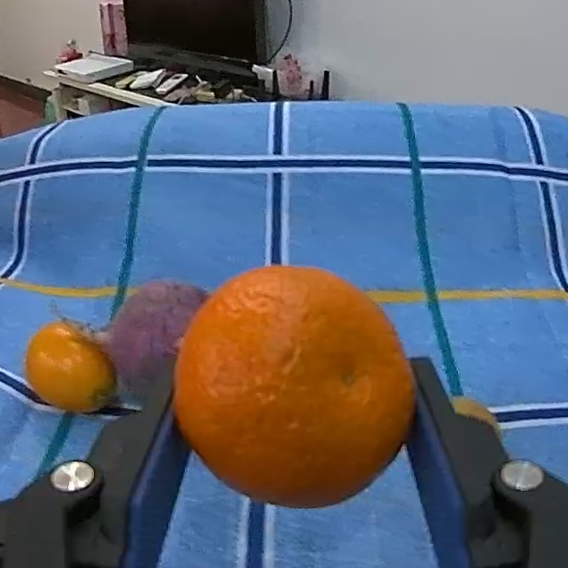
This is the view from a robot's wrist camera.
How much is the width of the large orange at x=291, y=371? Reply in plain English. The width of the large orange at x=291, y=371 is 1.7 inches.
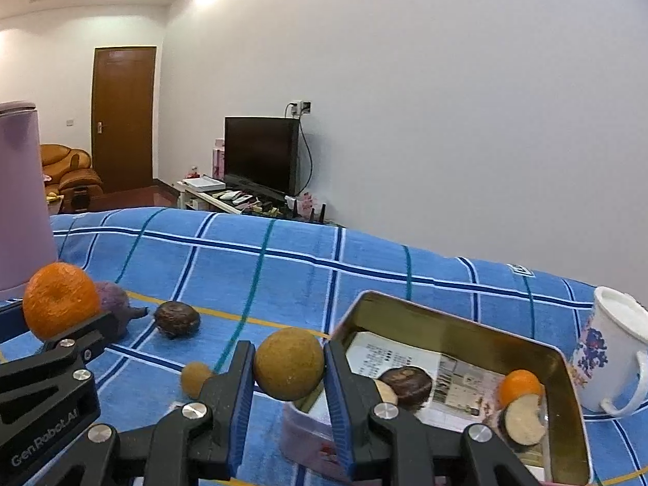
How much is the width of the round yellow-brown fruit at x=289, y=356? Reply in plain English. The width of the round yellow-brown fruit at x=289, y=356 is 1.0 inches.
